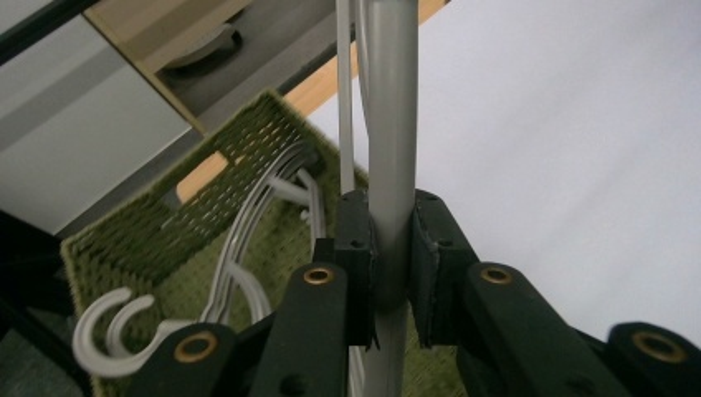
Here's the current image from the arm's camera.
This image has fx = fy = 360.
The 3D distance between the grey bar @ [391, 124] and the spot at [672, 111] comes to 43.1 centimeters.
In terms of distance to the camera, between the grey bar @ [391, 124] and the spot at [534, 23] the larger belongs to the spot at [534, 23].
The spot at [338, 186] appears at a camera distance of 42.0 centimeters.
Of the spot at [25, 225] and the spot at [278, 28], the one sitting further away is the spot at [278, 28].
